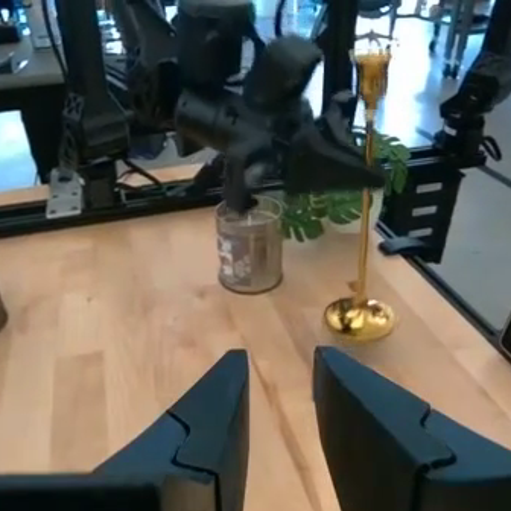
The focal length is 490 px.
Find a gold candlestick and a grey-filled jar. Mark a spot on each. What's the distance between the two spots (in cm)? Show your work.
Gold candlestick: pixel (359, 318), depth ≈ 50.1 cm
Grey-filled jar: pixel (250, 250), depth ≈ 53.9 cm
Gap across the image ≈ 13.1 cm
Depth gap = 53.9 − 50.1 = 3.8 cm
Total distance = √(gap across the image² + depth gap²) = √(13.1² + 3.8²) = 13.6 cm
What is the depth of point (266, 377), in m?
0.46
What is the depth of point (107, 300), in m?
0.57
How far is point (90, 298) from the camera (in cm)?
57.5
